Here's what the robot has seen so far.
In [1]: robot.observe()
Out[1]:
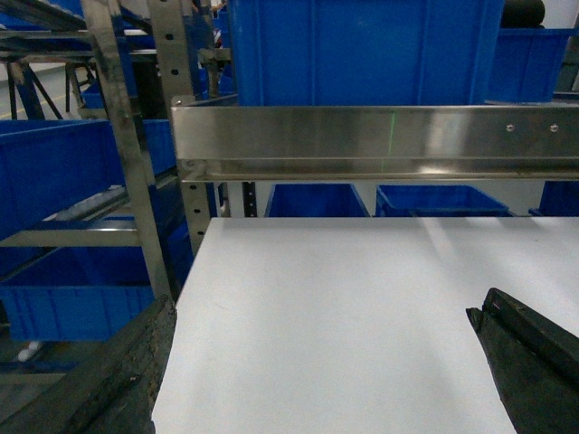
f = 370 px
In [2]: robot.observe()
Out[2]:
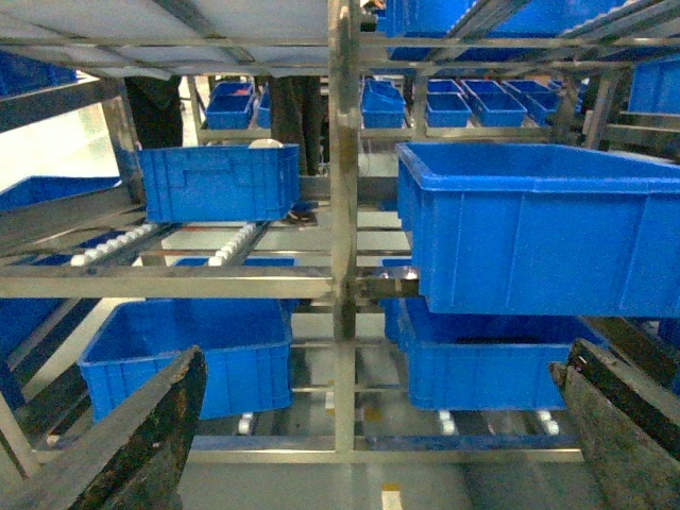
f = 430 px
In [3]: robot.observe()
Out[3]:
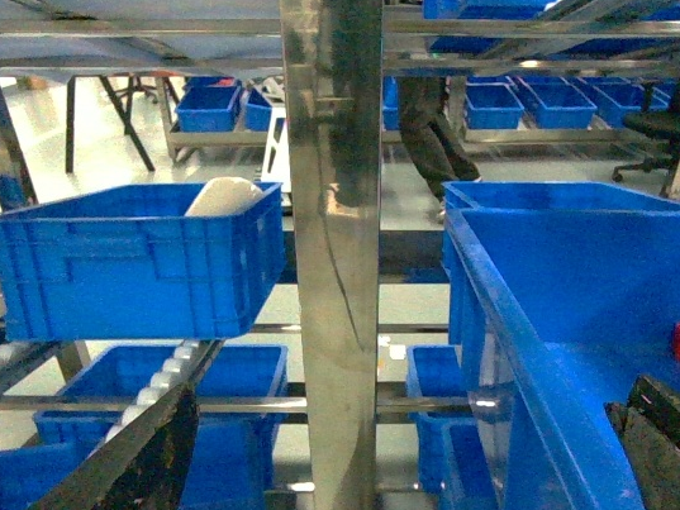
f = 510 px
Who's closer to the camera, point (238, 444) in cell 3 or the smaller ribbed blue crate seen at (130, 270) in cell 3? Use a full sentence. In the comparison between point (238, 444) in cell 3 and the smaller ribbed blue crate seen at (130, 270) in cell 3, the closer to the camera is the smaller ribbed blue crate seen at (130, 270) in cell 3.
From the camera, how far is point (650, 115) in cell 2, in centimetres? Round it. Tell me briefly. Point (650, 115) in cell 2 sits 111 cm from the camera.
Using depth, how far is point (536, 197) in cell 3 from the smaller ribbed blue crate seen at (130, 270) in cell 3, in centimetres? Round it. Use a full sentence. The actual distance between point (536, 197) in cell 3 and the smaller ribbed blue crate seen at (130, 270) in cell 3 is close to 75 cm.
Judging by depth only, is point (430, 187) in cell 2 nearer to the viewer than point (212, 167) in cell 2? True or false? true
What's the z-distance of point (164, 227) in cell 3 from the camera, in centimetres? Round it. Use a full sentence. The picture puts point (164, 227) in cell 3 at a depth of 63 cm.
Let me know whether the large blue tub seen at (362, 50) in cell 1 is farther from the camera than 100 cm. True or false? false
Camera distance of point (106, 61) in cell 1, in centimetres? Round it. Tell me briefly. The depth of point (106, 61) in cell 1 is 54 cm.
